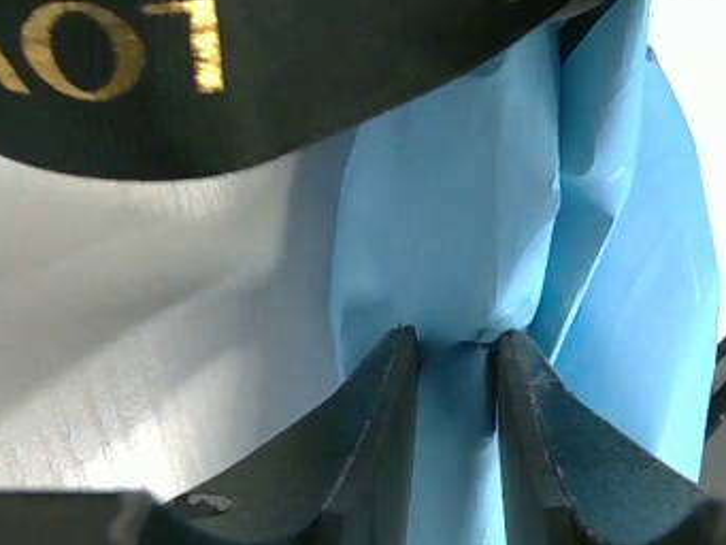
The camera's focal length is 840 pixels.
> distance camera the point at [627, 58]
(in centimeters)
Approx. 12.7cm
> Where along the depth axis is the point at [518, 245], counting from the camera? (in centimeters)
Approx. 13.1cm
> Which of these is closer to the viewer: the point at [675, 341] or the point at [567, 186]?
The point at [567, 186]
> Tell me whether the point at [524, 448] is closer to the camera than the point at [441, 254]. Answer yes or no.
Yes
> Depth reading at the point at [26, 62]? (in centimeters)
Approx. 7.9cm
